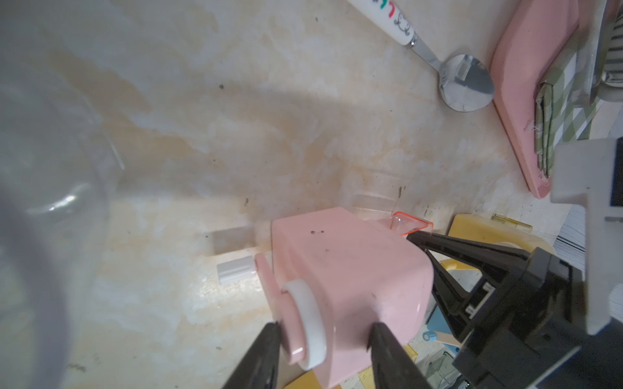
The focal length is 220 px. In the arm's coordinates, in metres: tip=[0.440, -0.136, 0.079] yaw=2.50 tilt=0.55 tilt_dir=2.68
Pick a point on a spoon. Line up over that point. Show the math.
Spoon: at (464, 85)
Going straight down, the gripper lands at: (315, 323)
Gap right in the picture: about 0.162 m
Gap up in the picture: about 0.099 m
Picture right, in the arm's axes = (cos(yaw), sin(yaw)) = (cos(2.50), sin(2.50)) = (-0.801, 0.598)
Picture up, in the arm's axes = (-sin(yaw), cos(yaw)) = (-0.598, -0.801)
Move = gap right * picture right + gap up * picture up = 0.162 * (-0.801, 0.598) + 0.099 * (-0.598, -0.801) = (-0.189, 0.018) m
Goal = tip + move = (0.440, -0.136) + (-0.189, 0.018) = (0.251, -0.118) m
Length of the move = sqrt((-0.189)^2 + 0.018^2) = 0.190 m
Lined up before moving (within 0.02 m)? 0.190 >= 0.02, so no
